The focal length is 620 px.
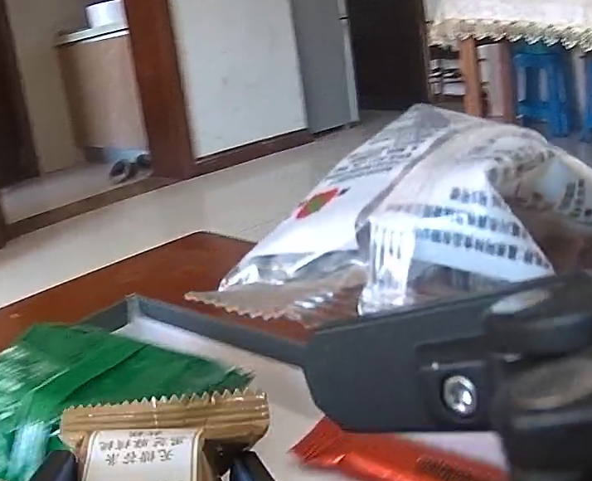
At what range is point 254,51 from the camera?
3078mm

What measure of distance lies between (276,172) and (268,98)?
0.573 m

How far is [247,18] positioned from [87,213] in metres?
1.317

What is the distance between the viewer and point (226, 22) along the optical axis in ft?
9.572

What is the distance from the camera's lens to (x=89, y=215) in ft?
7.995

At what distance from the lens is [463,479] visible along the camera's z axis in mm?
236

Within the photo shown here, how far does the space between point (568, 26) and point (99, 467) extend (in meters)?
2.577

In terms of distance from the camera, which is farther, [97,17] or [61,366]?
[97,17]

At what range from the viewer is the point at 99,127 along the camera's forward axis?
342.1 centimetres

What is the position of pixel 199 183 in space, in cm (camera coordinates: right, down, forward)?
(-42.9, -25.8, 276.9)

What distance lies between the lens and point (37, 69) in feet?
11.228

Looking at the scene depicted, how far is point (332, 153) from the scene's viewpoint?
3.123 m

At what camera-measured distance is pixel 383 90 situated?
470.1cm

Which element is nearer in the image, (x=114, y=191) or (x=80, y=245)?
(x=80, y=245)

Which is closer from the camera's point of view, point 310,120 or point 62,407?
point 62,407

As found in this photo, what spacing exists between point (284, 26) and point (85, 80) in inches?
46.23

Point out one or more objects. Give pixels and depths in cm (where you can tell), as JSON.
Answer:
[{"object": "shallow dark grey tray", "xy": [157, 309], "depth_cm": 34.5}, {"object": "orange foil wrapper", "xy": [404, 465], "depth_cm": 24.3}, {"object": "green crinkled snack packet", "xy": [61, 399]}]

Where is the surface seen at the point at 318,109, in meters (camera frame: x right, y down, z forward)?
(0.149, -0.760, 3.559)
